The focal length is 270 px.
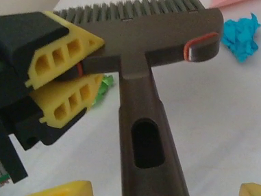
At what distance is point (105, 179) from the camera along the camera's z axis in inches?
13.10

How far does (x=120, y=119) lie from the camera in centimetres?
12.4

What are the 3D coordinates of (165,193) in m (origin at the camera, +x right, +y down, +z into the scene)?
(0.011, 0.030, 0.083)

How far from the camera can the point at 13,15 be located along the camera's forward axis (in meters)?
0.17

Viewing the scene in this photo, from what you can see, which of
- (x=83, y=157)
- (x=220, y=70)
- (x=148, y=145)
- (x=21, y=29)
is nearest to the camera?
(x=148, y=145)

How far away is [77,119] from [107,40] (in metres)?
0.06

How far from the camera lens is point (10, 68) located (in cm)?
13.7

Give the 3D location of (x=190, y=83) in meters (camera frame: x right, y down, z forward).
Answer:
(0.073, -0.018, 0.321)

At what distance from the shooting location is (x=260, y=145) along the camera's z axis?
0.811 feet

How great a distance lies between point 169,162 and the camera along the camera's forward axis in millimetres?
96

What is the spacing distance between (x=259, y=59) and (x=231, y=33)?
43mm

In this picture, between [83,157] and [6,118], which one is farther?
[83,157]

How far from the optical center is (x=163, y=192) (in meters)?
0.08

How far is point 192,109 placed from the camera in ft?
1.00

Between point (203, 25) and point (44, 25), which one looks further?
point (203, 25)

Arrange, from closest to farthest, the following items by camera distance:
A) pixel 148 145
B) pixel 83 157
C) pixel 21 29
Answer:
pixel 148 145, pixel 21 29, pixel 83 157

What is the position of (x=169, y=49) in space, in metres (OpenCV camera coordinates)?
(0.025, -0.031, 0.171)

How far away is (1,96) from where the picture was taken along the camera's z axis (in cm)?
13.9

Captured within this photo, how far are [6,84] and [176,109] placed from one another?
0.21 metres

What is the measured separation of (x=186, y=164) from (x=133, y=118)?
18.6cm

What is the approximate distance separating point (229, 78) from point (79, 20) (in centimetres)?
17.7

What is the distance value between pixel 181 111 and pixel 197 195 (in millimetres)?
94

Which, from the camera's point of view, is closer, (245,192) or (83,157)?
(245,192)
